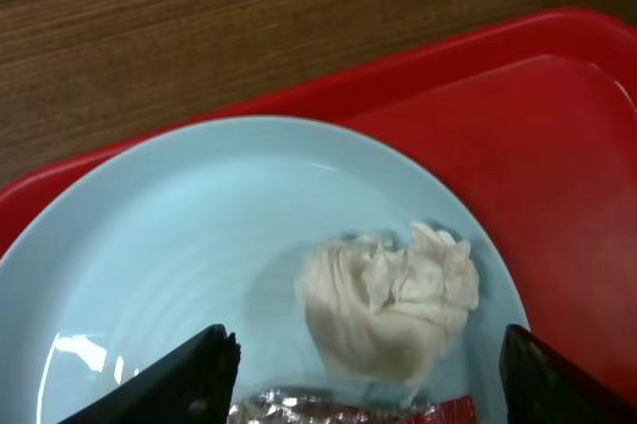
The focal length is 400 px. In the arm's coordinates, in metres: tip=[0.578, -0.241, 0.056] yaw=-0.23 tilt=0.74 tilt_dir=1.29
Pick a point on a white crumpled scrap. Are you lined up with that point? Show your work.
White crumpled scrap: at (387, 303)
Going straight down, the gripper lands at: (359, 336)
Error right in the image ≈ 0.010 m
Error up in the image ≈ 0.013 m
Image right, in the arm's axes = (cos(yaw), sin(yaw)) = (cos(-0.23), sin(-0.23)) = (0.974, -0.228)
Image up, in the arm's axes = (-sin(yaw), cos(yaw)) = (0.228, 0.974)
Move = error right * image right + error up * image up = 0.010 * (0.974, -0.228) + 0.013 * (0.228, 0.974) = (0.013, 0.010) m
Goal = tip + move = (0.578, -0.241) + (0.013, 0.010) = (0.591, -0.231) m
Length of the move = sqrt(0.013^2 + 0.010^2) = 0.016 m
Lined up (within 0.02 m)? 0.016 < 0.02, so yes
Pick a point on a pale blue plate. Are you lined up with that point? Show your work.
Pale blue plate: at (186, 253)
Going straight down, the gripper lands at: (359, 336)
Error right in the image ≈ -0.067 m
Error up in the image ≈ 0.030 m
Image right, in the arm's axes = (cos(yaw), sin(yaw)) = (cos(-0.23), sin(-0.23)) = (0.974, -0.228)
Image up, in the arm's axes = (-sin(yaw), cos(yaw)) = (0.228, 0.974)
Move = error right * image right + error up * image up = -0.067 * (0.974, -0.228) + 0.030 * (0.228, 0.974) = (-0.058, 0.044) m
Goal = tip + move = (0.578, -0.241) + (-0.058, 0.044) = (0.520, -0.197) m
Length of the move = sqrt((-0.058)^2 + 0.044^2) = 0.073 m
Lined up (within 0.02 m)? 0.073 >= 0.02, so no
